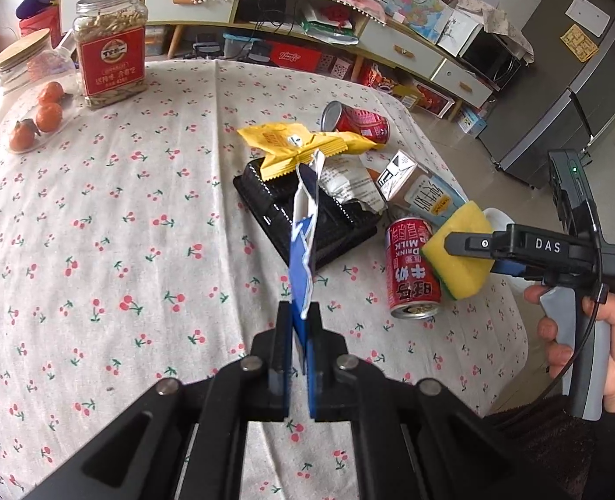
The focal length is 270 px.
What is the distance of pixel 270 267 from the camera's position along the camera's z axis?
0.222m

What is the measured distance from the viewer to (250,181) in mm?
225

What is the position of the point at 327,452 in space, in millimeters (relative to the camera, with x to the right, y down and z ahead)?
(17, 153, 161)

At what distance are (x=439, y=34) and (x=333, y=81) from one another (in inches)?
47.65

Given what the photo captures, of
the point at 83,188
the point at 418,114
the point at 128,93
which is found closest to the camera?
the point at 83,188

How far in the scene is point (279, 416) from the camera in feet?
0.208

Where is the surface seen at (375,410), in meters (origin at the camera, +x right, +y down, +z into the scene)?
(0.017, 0.039, 0.055)

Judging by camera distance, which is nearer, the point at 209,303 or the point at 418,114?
the point at 209,303

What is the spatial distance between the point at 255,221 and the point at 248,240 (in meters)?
0.022

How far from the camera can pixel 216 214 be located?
0.720 feet

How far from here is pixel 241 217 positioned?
0.754 feet

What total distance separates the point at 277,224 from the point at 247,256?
0.036 metres

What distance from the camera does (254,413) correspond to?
0.064 metres

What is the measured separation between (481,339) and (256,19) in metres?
1.214

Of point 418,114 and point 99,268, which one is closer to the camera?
point 99,268

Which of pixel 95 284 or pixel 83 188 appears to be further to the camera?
pixel 83 188

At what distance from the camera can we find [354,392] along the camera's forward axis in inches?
2.61

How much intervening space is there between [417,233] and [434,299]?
6.4 centimetres

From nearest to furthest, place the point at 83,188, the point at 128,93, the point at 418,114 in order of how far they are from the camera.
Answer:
the point at 83,188 → the point at 128,93 → the point at 418,114

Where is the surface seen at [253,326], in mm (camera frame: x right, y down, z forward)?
(-39, 56, 189)

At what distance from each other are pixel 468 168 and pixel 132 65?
4.799ft

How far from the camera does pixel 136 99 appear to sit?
250mm

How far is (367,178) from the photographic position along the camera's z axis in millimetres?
246
